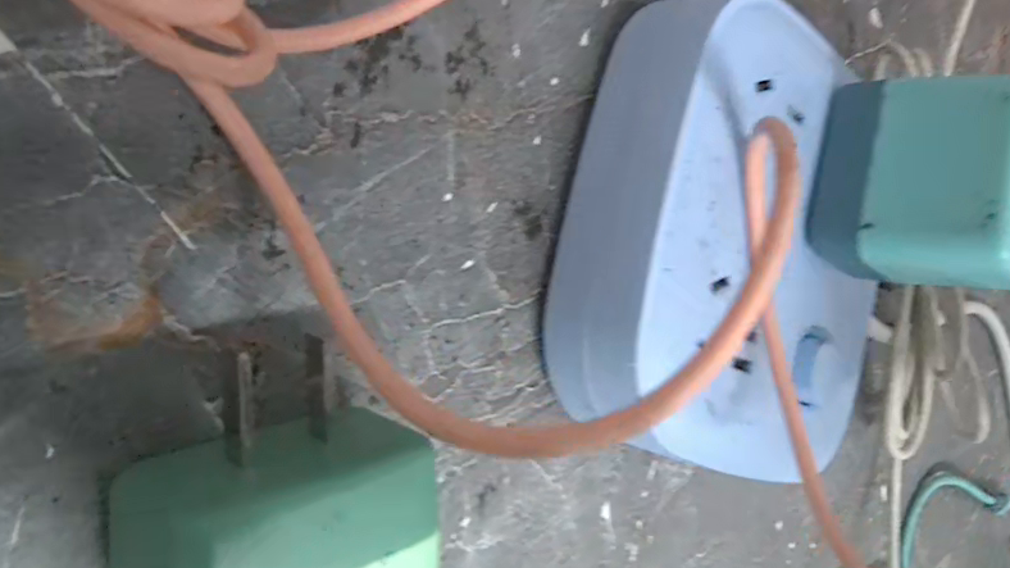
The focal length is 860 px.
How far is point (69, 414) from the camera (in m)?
0.117
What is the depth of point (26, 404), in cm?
11.3
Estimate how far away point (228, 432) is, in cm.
13.4
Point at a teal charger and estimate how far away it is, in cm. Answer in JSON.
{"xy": [931, 208], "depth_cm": 18.3}
